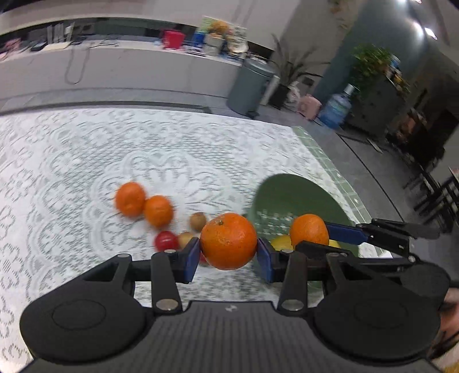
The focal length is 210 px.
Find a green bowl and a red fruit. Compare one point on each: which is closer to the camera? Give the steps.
Green bowl: at (298, 192), depth ~ 36.0 cm
Red fruit: at (165, 240), depth ~ 25.3 cm
Compare the depths: 25.3 < 36.0
Answer: red fruit
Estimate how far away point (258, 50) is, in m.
1.60
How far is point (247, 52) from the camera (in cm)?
157.4
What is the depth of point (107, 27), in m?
1.02
